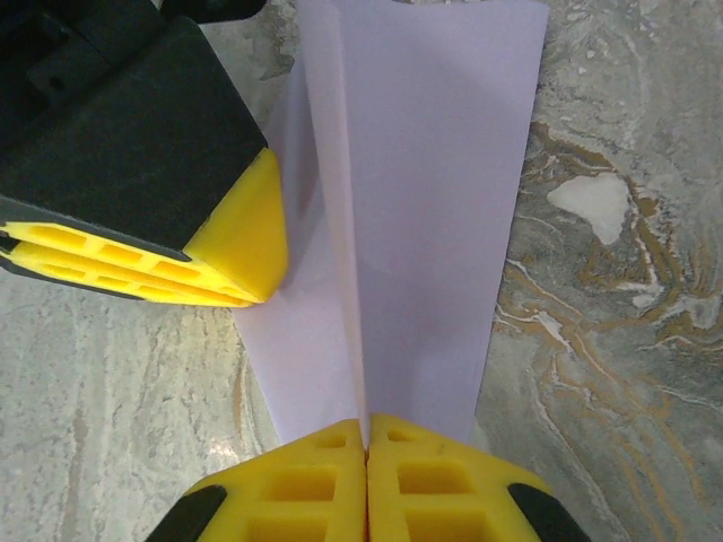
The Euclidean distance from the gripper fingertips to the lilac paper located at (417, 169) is 82 mm.
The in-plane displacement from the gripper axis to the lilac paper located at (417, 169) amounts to 16 mm to the right and 42 mm up.
